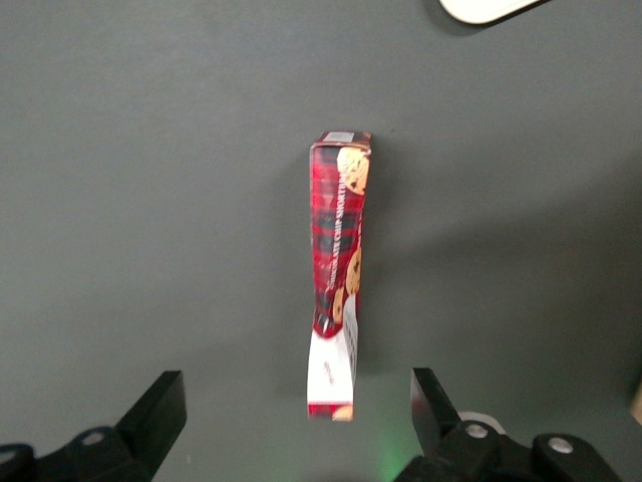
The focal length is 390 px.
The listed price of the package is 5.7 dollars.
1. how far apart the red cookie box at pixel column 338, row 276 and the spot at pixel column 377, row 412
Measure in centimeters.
Approx. 23.1 centimeters
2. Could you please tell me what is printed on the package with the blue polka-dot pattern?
The package actually has a red and black plaid pattern rather than blue polka dots, and it shows pictures of cookies.
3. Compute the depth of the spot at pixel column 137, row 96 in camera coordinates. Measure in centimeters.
Approx. 32.6 centimeters
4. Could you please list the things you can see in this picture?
I can see a package with cookie pictures, two black gripper fingers, a partly visible white object at the top, a small pale object at the right edge and a grey surface.
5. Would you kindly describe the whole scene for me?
A slim, mostly red package with a plaid pattern and cookie pictures lies on a plain grey surface. Two black gripper fingers reach in from the bottom of the view, and a white object is partly visible at the top edge. Soft shadows fall across the right side, with a faint green glow near the bottom.
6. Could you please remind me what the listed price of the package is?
The listed price of the package is 5.7 dollars.
